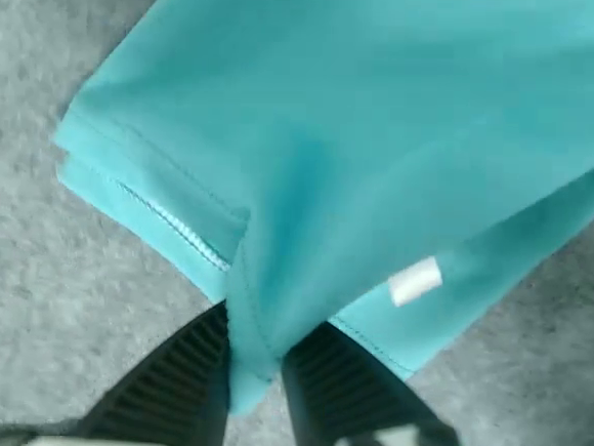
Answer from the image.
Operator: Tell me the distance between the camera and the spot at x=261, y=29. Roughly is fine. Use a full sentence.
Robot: Relative to the camera, the spot at x=261, y=29 sits at a depth of 15 cm.
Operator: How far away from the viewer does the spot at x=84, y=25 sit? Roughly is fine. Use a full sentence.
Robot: The spot at x=84, y=25 lies at roughly 16 cm from the camera.
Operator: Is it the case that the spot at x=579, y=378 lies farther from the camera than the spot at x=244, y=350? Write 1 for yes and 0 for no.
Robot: 1
